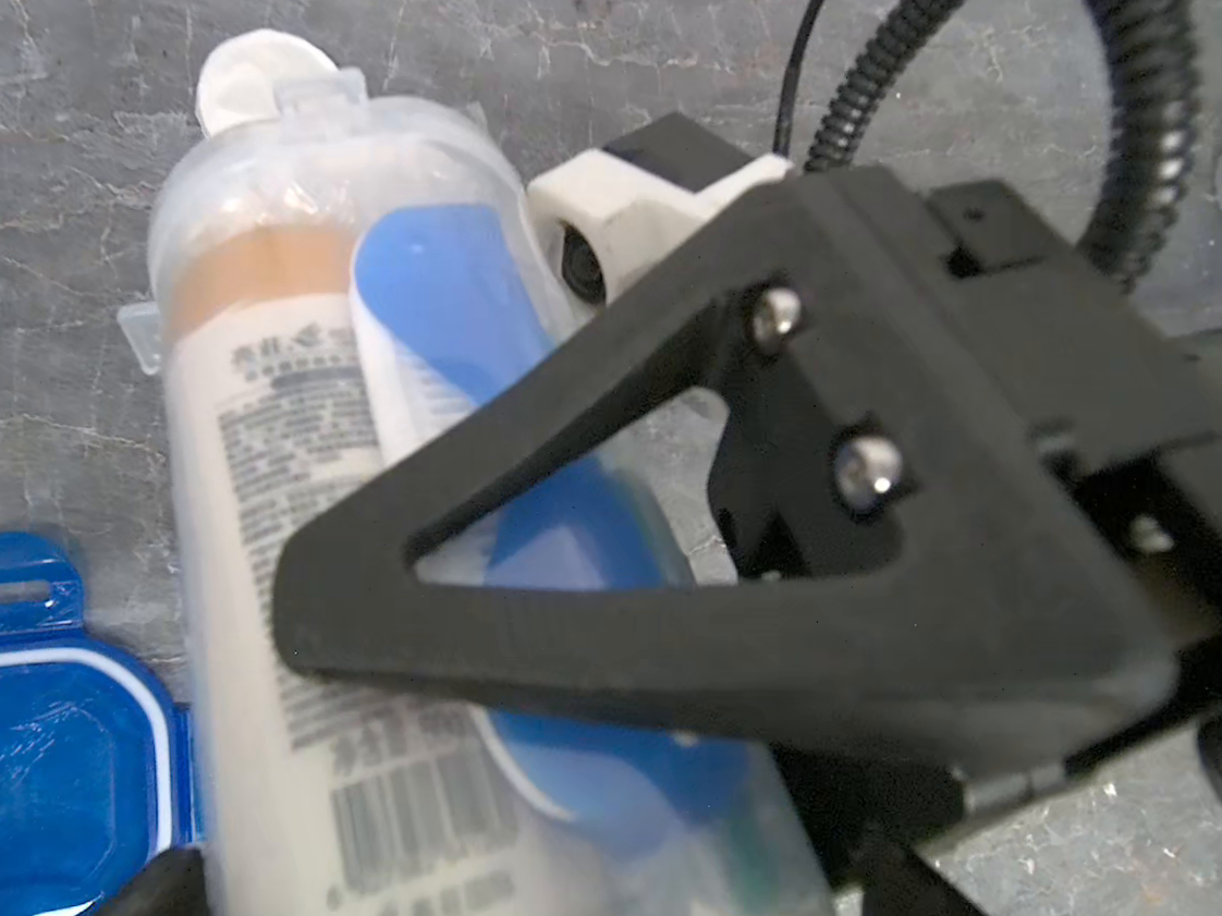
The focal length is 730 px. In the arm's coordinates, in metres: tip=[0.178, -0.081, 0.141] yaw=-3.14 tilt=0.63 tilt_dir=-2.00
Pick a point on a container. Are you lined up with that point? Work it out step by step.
Container: at (516, 901)
Spot straight below the gripper: (528, 871)
Gap right in the picture ≈ -0.007 m
Gap up in the picture ≈ 0.007 m (as if seen from straight overhead; perspective puts the point's pixel below the landing spot)
Picture right, in the arm's axes = (cos(yaw), sin(yaw)) = (cos(-3.14), sin(-3.14)) = (-1.000, -0.002)
Picture up, in the arm's axes = (-sin(yaw), cos(yaw)) = (0.002, -1.000)
Move = gap right × picture right + gap up × picture up = -0.007 × (-1.000, -0.002) + 0.007 × (0.002, -1.000) = (0.007, -0.007) m
Goal = tip + move = (0.178, -0.081) + (0.007, -0.007) = (0.185, -0.088) m
Distance to move = √(0.007² + (-0.007)²) = 0.010 m
Lined up (within 0.02 m)? 0.010 < 0.02, so yes
